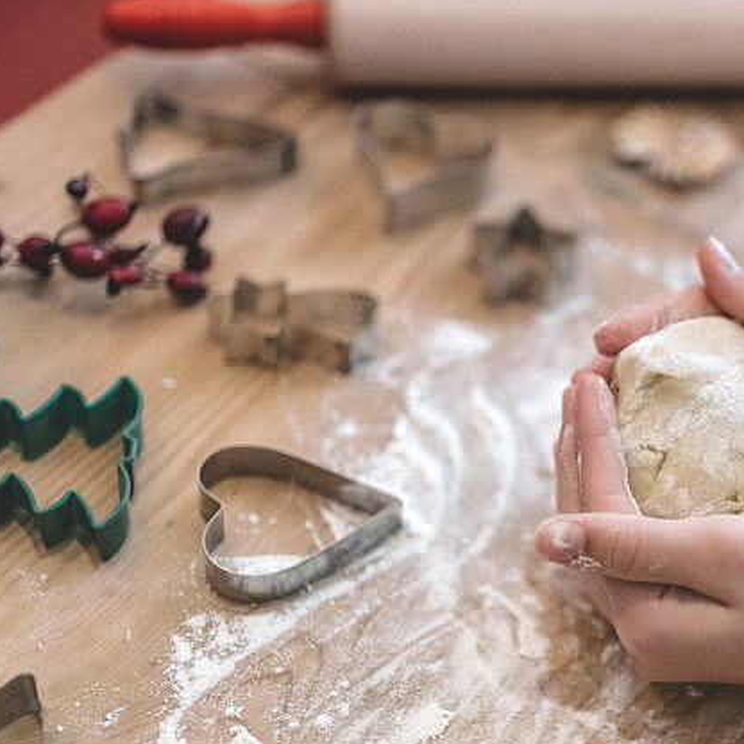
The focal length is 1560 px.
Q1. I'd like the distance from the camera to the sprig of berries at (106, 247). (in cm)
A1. 59.3 cm.

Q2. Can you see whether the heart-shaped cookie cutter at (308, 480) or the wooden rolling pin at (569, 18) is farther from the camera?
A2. The wooden rolling pin.

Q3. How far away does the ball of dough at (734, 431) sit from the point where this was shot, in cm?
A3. 50.8 cm.

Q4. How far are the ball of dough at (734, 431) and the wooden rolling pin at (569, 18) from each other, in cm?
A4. 28.4 cm.

